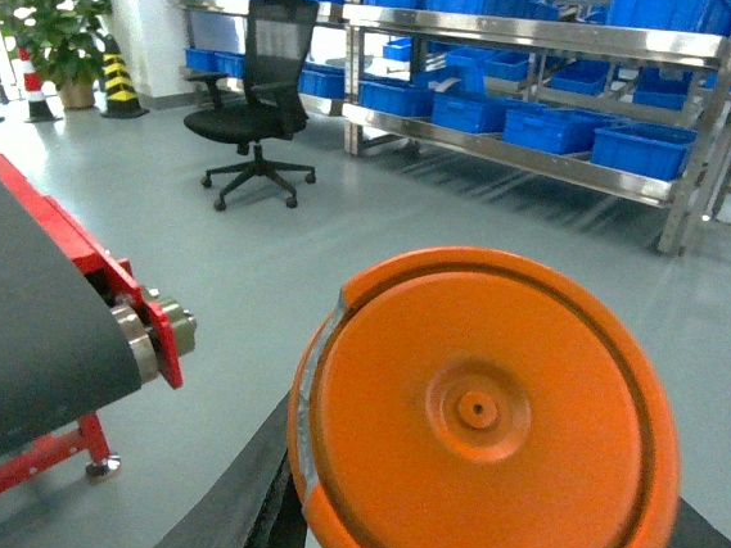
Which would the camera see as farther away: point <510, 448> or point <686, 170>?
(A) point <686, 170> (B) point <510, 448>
(A) point <686, 170>
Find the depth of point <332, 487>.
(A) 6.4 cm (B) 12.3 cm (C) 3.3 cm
(A) 6.4 cm
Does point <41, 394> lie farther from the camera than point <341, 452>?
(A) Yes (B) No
(A) Yes
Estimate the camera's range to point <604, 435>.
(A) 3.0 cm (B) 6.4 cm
(B) 6.4 cm
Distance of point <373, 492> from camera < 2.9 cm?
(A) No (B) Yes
(A) No
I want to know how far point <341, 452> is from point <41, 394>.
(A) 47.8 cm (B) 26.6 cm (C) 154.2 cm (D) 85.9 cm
(A) 47.8 cm
